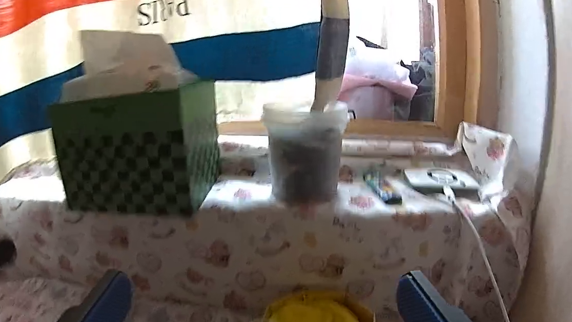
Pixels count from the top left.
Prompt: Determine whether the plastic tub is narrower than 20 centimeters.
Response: yes

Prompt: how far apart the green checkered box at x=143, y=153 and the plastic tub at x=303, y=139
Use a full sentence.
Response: The Euclidean distance from the green checkered box at x=143, y=153 to the plastic tub at x=303, y=139 measures 16.3 centimeters.

